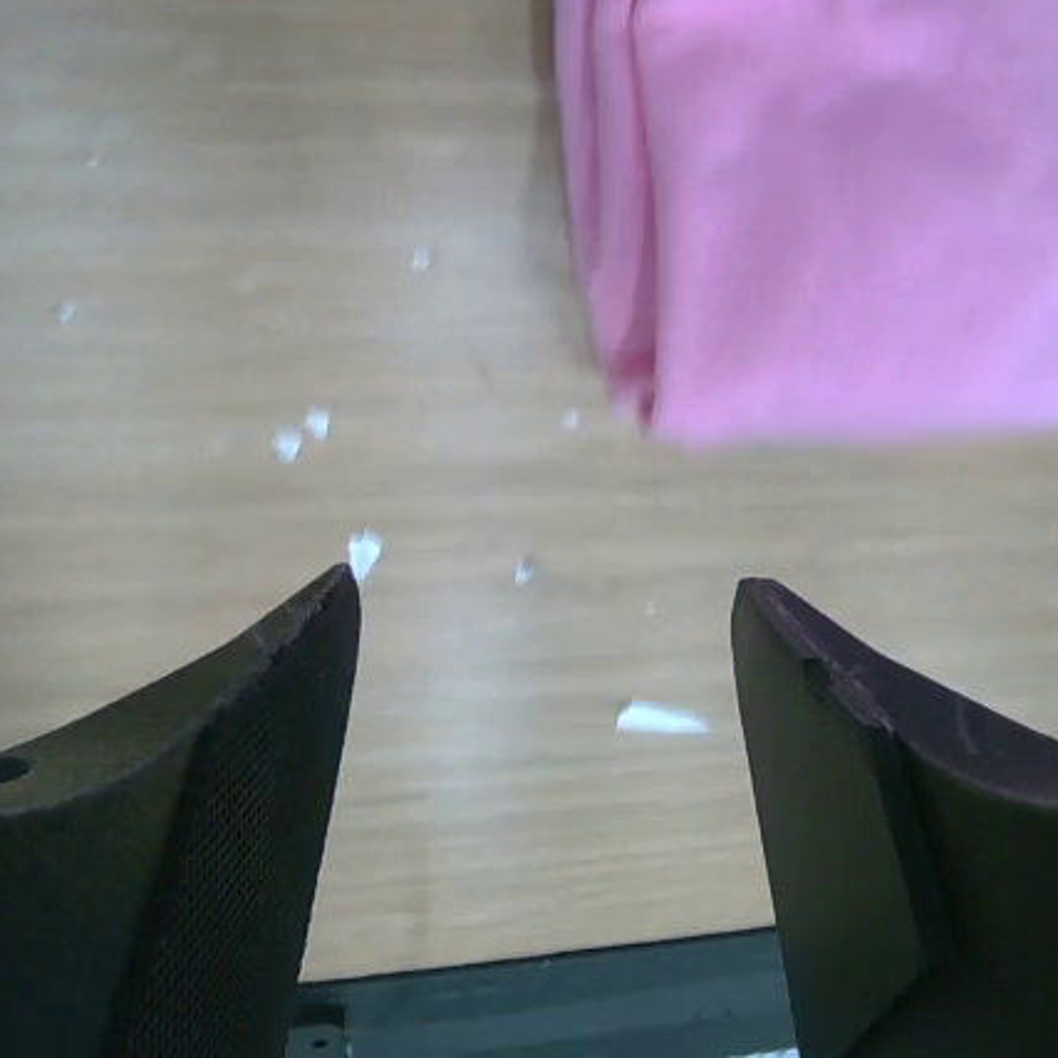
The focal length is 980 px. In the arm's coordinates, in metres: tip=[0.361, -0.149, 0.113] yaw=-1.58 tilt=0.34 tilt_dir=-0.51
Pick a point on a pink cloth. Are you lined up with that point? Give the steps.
Pink cloth: pixel (945, 147)
Spot straight below the gripper: (482, 305)
Offset right in the picture ≈ 0.103 m
Offset up in the picture ≈ 0.039 m
Picture right, in the arm's axes = (cos(yaw), sin(yaw)) = (cos(-1.58), sin(-1.58)) = (-0.009, -1.000)
Picture up, in the arm's axes = (-sin(yaw), cos(yaw)) = (1.000, -0.009)
Move = offset right × picture right + offset up × picture up = 0.103 × (-0.009, -1.000) + 0.039 × (1.000, -0.009) = (0.038, -0.103) m
Goal = tip + move = (0.361, -0.149) + (0.038, -0.103) = (0.399, -0.252) m
Distance to move = √(0.038² + (-0.103)²) = 0.110 m
Lined up (within 0.02 m)? 0.110 ≥ 0.02, so no
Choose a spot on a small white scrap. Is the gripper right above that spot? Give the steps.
Small white scrap: pixel (640, 717)
Spot straight below the gripper: (482, 305)
Offset right in the picture ≈ 0.048 m
Offset up in the picture ≈ -0.158 m
Picture right, in the arm's axes = (cos(yaw), sin(yaw)) = (cos(-1.58), sin(-1.58)) = (-0.009, -1.000)
Picture up, in the arm's axes = (-sin(yaw), cos(yaw)) = (1.000, -0.009)
Move = offset right × picture right + offset up × picture up = 0.048 × (-0.009, -1.000) + (-0.158) × (1.000, -0.009) = (-0.158, -0.047) m
Goal = tip + move = (0.361, -0.149) + (-0.158, -0.047) = (0.203, -0.196) m
Distance to move = √((-0.158)² + (-0.047)²) = 0.165 m
Lined up (within 0.02 m)? 0.165 ≥ 0.02, so no
